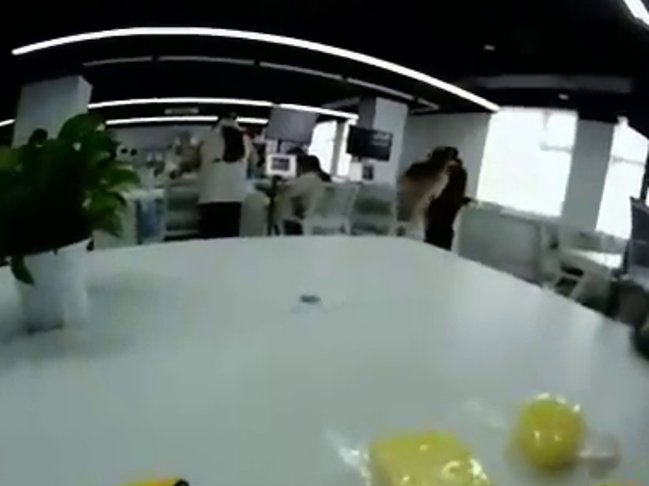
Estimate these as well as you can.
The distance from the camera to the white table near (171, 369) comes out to 0.378 meters.
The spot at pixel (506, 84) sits 3.855 meters from the camera.
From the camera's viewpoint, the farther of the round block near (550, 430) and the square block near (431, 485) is the round block.
